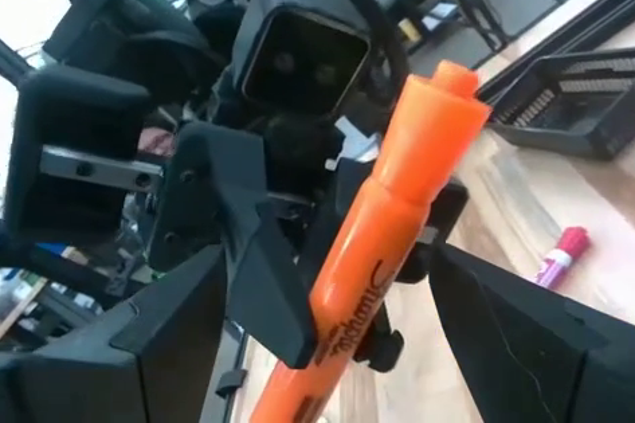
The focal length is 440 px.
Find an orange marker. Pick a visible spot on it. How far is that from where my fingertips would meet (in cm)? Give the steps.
Where the fingertips would meet: at (328, 257), depth ≈ 10.9 cm
Orange marker: at (438, 118), depth ≈ 8.8 cm
Ahead = object depth − fingertip depth = 8.8 − 10.9 = -2.1 cm
Right of the fingertips ≈ 2.0 cm
Down from the fingertips ≈ -3.1 cm
Total distance = √(ahead² + right² + down²) = √((-2.1)² + 2.0² + (-3.1)²) = 4.2 cm
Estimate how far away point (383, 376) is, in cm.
42.6
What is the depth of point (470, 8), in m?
1.39
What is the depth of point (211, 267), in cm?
9.1
